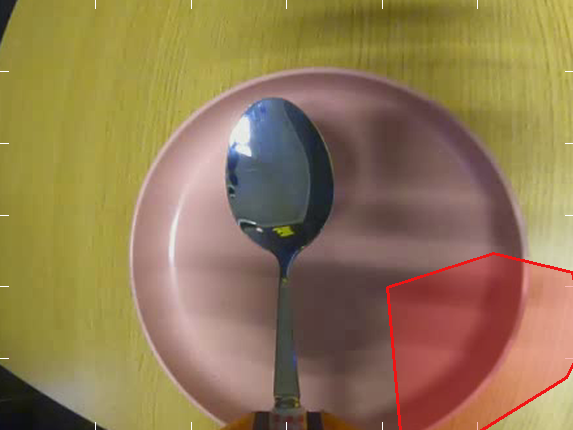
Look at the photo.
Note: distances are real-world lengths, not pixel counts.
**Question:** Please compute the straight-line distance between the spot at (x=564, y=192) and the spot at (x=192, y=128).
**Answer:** approximately 19.7 centimeters

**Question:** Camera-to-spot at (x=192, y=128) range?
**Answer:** approximately 22.9 centimeters

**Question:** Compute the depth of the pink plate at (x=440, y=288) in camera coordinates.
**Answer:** approximately 19.1 centimeters

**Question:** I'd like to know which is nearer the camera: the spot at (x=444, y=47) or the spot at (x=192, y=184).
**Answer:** the spot at (x=444, y=47)

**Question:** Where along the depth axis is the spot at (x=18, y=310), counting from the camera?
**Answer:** approximately 37.0 centimeters

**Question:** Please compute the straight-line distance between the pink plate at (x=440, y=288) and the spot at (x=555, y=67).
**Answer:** approximately 14.6 centimeters

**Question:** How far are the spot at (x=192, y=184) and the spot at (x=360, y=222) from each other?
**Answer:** approximately 10.1 centimeters

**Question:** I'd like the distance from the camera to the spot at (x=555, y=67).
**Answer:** approximately 17.6 centimeters

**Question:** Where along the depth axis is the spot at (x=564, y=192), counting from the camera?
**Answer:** approximately 17.5 centimeters

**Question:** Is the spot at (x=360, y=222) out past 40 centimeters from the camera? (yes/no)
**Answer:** no

